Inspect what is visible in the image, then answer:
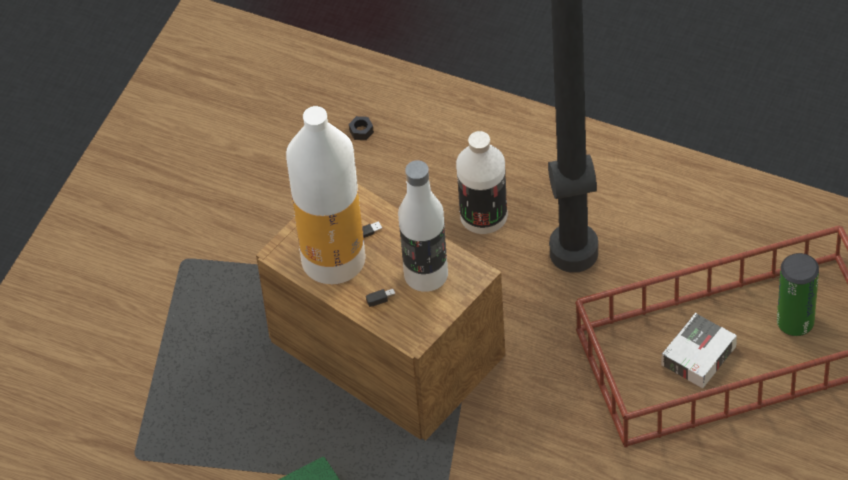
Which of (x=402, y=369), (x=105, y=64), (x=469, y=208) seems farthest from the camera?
(x=105, y=64)

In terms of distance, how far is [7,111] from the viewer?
19.050 feet

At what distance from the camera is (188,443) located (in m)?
4.229

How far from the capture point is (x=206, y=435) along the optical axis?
4.235 meters

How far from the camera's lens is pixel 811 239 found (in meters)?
4.293

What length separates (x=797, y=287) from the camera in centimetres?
418.4

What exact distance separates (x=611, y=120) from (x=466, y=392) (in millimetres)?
1566

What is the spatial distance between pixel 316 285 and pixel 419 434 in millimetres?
260

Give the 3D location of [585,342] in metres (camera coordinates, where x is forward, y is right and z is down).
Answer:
(4.283, 0.227, 0.144)

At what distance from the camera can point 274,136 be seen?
14.916 feet

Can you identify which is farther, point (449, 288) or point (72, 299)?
point (72, 299)

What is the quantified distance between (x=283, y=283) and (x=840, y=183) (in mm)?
1738

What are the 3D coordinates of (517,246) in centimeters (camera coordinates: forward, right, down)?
(440.2, 13.5, 0.9)

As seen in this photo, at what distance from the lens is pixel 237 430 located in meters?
4.237

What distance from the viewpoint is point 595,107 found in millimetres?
5738

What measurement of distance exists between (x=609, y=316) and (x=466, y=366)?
9.38 inches
